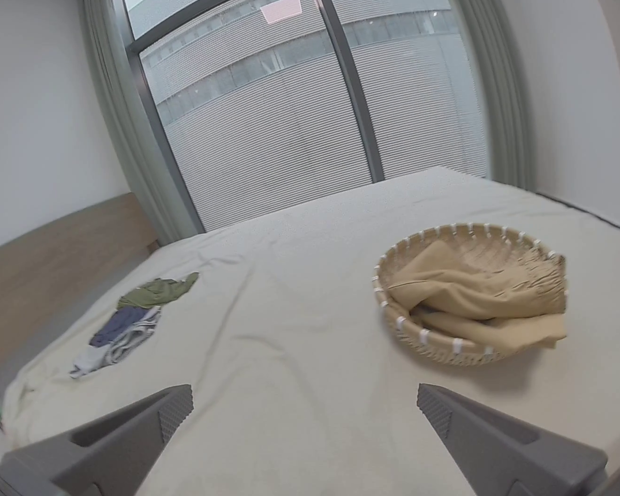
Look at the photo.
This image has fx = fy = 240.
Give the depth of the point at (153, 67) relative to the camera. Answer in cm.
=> 144.5 cm
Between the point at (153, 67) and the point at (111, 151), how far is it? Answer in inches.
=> 29.5 in
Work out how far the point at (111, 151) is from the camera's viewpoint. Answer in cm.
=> 138.8 cm
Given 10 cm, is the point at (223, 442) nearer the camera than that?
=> nope
